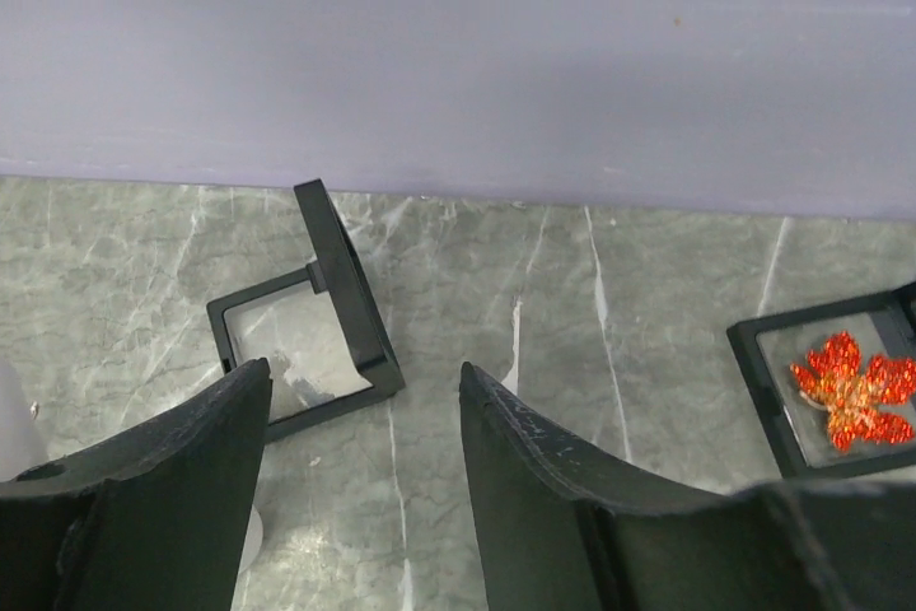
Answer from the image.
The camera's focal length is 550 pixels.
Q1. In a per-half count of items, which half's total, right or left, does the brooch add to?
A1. Right.

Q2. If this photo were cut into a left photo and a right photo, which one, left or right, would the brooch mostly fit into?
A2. Right.

